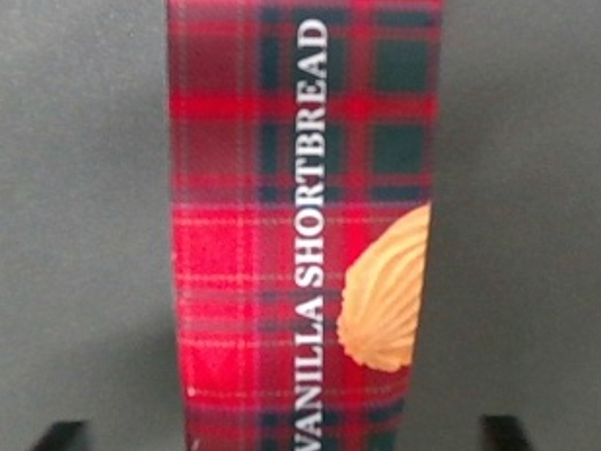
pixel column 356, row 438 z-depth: 124 mm
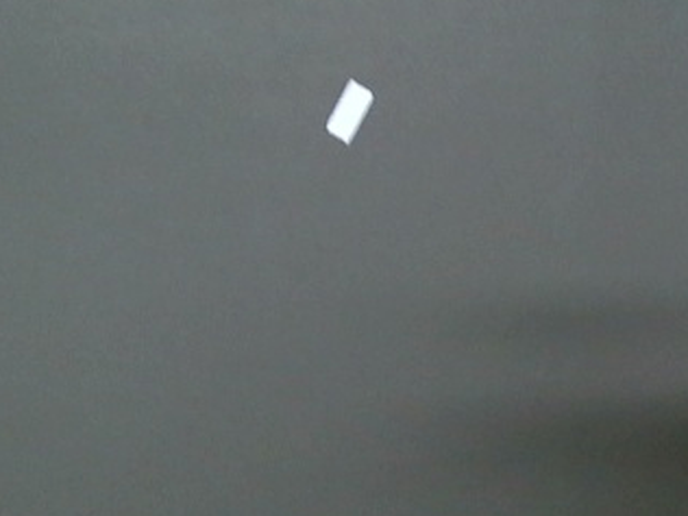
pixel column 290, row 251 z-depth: 608 mm
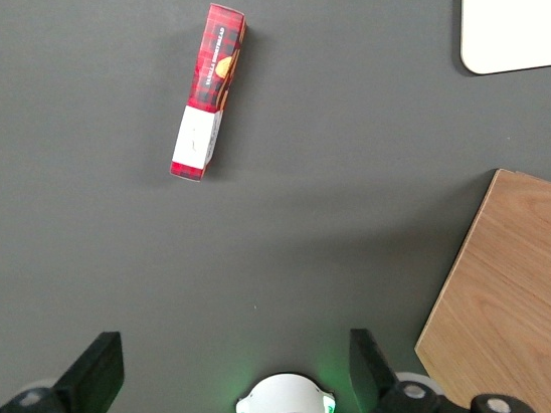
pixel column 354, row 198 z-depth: 626 mm
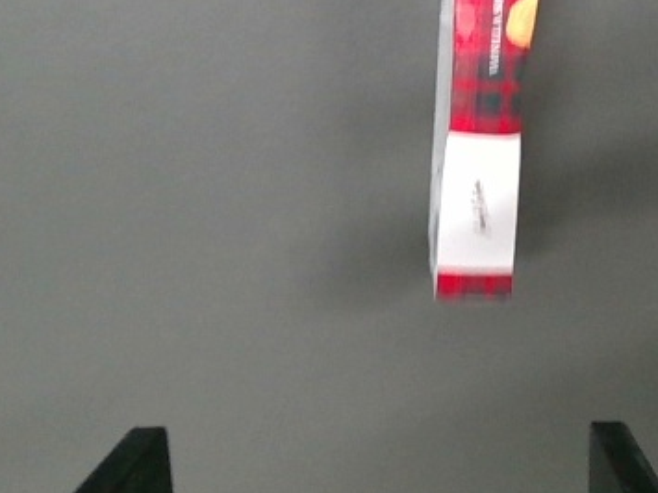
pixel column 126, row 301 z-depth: 495 mm
